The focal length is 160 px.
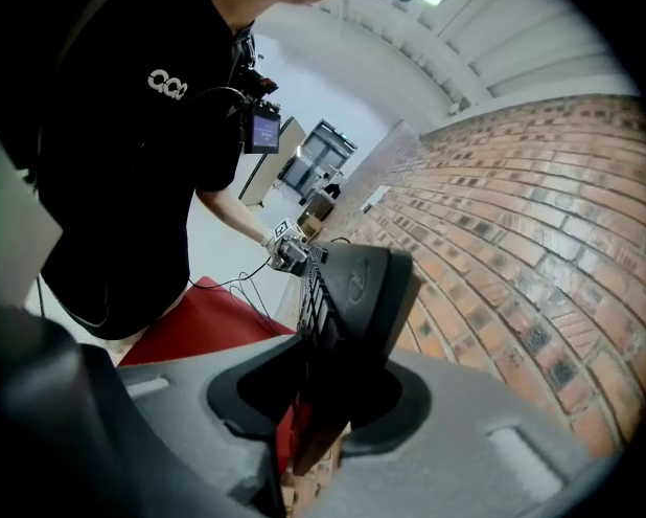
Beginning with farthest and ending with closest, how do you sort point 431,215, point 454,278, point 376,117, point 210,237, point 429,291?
point 376,117, point 210,237, point 431,215, point 429,291, point 454,278

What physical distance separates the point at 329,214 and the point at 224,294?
8.982 feet

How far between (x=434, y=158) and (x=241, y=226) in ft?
3.897

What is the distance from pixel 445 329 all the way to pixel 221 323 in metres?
0.733

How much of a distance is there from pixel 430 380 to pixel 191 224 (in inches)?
97.92

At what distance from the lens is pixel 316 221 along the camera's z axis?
2704mm

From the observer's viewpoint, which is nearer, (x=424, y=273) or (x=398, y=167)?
(x=424, y=273)

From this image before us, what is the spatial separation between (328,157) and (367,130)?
1.731 metres

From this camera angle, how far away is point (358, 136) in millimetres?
4764

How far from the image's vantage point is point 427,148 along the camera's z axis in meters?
1.006

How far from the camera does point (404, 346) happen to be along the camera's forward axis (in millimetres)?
356

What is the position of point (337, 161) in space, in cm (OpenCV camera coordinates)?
(52.4, -361.4, 530.1)

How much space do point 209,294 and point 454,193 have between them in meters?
1.114

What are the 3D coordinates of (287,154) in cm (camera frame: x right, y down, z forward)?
(-67.4, -201.1, 267.1)

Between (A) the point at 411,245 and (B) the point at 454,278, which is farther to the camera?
(A) the point at 411,245

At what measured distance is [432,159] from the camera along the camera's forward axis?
0.823 m

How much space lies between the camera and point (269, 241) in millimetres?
502

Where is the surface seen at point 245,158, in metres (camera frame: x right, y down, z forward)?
(-1.260, -1.621, 2.145)

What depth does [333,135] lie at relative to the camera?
16.178ft

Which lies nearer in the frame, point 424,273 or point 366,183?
point 424,273

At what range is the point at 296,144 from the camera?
262.8 centimetres

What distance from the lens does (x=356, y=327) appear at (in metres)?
0.062

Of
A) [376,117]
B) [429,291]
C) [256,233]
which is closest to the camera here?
[429,291]
